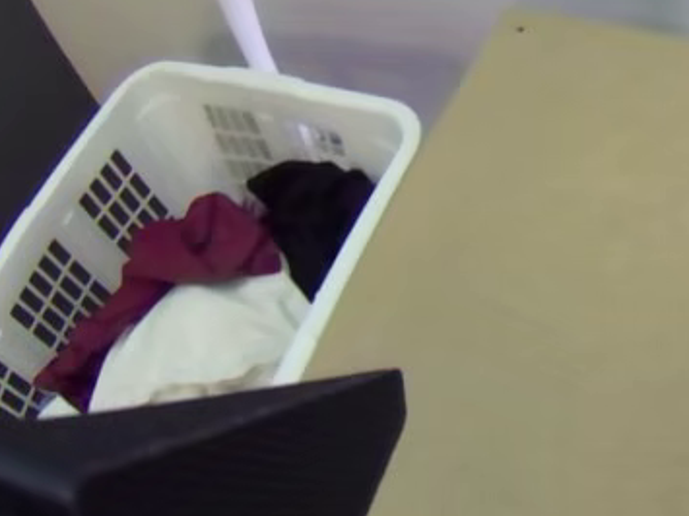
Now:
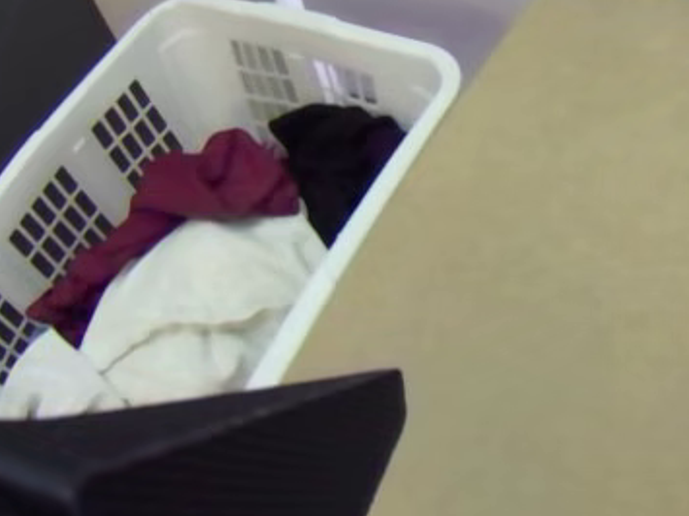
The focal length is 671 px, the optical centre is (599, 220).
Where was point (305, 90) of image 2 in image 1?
[278, 148]
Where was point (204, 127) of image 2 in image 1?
[186, 191]
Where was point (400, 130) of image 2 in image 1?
[370, 182]
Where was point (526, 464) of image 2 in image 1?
[505, 497]
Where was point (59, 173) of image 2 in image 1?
[52, 246]
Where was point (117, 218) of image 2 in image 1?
[111, 285]
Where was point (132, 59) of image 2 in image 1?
[112, 128]
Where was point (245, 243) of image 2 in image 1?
[232, 303]
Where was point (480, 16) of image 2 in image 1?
[441, 58]
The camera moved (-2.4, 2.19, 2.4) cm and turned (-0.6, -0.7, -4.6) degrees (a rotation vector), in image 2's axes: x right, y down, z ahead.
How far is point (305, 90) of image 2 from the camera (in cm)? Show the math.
In image 1: (278, 148)
Lens distortion: too large to triangulate
Depth by eye ≈ 63.3 cm
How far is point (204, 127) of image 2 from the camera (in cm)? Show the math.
In image 1: (186, 191)
Lens distortion: too large to triangulate
Depth by eye ≈ 67.9 cm
